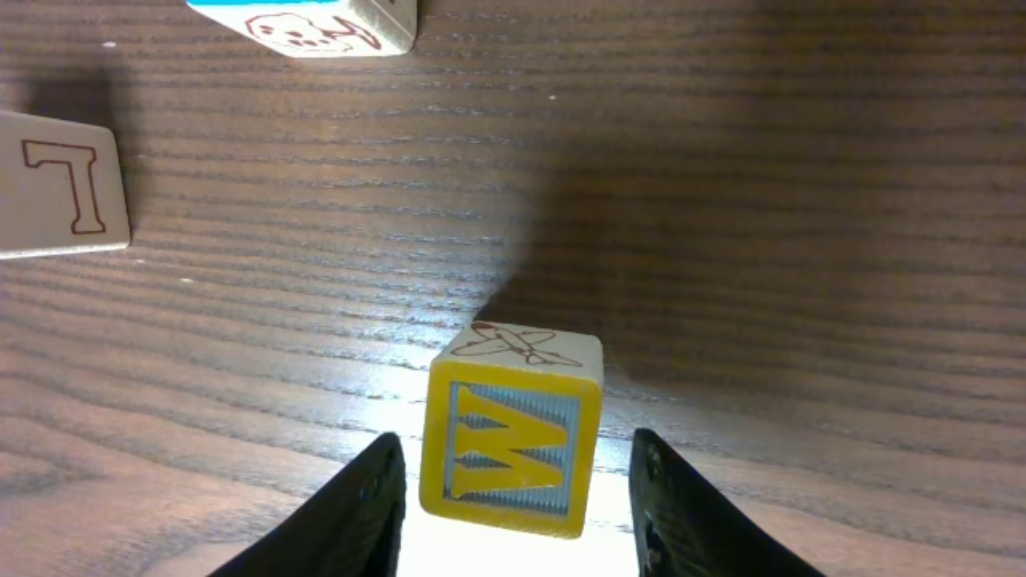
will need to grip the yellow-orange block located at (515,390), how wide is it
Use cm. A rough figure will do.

The width across the yellow-orange block located at (515,390) works out to 3 centimetres.

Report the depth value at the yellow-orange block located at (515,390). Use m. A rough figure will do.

The yellow-orange block located at (515,390) has a depth from the camera of 0.09 metres.

